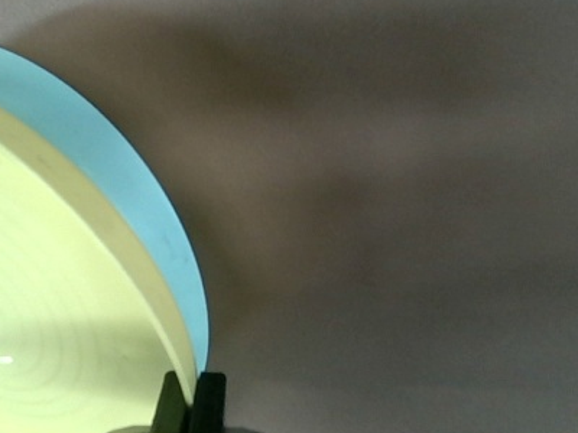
What's the depth to the spot at x=335, y=181? Tell me briefly. Answer: Estimated at 159 mm.
What's the depth to the spot at x=126, y=95? Tell me briefly. Answer: Around 169 mm.
Estimate depth: the spot at x=506, y=329. Tell me briefly. Answer: I'd estimate 161 mm.
Estimate the camera's range to the spot at x=507, y=360. Tell me briefly. Answer: Roughly 165 mm.
